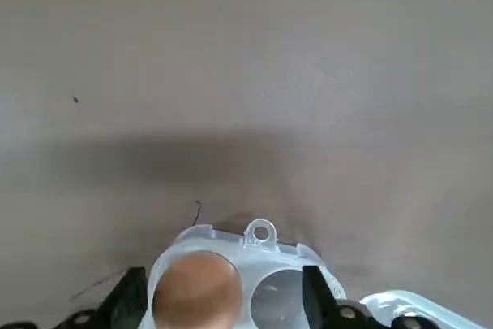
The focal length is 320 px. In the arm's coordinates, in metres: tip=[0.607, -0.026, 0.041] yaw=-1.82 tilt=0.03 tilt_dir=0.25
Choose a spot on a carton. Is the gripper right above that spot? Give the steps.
Carton: at (251, 291)
Going straight down, the gripper lands at: (227, 272)
Offset right in the picture ≈ 0.012 m
Offset up in the picture ≈ -0.011 m
Picture right, in the arm's axes = (cos(yaw), sin(yaw)) = (cos(-1.82), sin(-1.82)) = (-0.247, -0.969)
Picture up, in the arm's axes = (-sin(yaw), cos(yaw)) = (0.969, -0.247)
Move = offset right · picture right + offset up · picture up = 0.012 · (-0.247, -0.969) + (-0.011) · (0.969, -0.247) = (-0.014, -0.009) m
New position = tip + move = (0.607, -0.026) + (-0.014, -0.009) = (0.593, -0.035) m
Distance to move = √((-0.014)² + (-0.009)²) = 0.017 m
Lined up (within 0.02 m)? 0.017 < 0.02, so yes
